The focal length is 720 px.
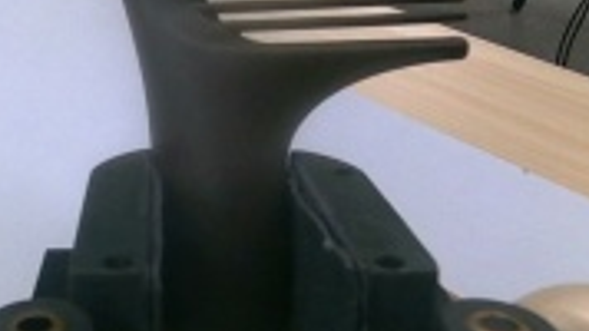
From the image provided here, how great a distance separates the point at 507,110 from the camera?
31.1cm

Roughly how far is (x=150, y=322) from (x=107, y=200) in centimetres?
2.1

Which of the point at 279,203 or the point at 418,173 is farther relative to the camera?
the point at 418,173

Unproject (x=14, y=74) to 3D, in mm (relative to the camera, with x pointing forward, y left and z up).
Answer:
(274, 112, 37)

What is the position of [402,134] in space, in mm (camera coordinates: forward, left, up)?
(260, -35, 11)

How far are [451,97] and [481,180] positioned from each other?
0.078 metres

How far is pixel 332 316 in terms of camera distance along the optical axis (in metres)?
0.081

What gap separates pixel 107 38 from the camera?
0.299 m

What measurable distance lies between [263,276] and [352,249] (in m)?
0.017

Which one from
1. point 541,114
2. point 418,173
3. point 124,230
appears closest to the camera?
point 124,230

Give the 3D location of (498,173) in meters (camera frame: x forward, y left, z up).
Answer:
(0.248, -0.064, -0.003)

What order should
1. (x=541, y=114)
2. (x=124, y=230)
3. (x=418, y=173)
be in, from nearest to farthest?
(x=124, y=230), (x=418, y=173), (x=541, y=114)

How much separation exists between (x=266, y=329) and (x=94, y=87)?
0.199 m

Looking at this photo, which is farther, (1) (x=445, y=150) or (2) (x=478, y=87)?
(2) (x=478, y=87)

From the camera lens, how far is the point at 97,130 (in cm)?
25.0

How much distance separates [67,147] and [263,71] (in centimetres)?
17.9

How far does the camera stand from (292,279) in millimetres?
94

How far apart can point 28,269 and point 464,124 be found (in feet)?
0.595

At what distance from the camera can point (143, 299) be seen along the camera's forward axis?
0.073 m

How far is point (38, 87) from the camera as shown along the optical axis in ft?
0.880

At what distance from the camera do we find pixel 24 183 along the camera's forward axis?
227 mm

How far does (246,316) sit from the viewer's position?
0.301ft

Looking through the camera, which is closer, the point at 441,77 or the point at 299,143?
the point at 299,143
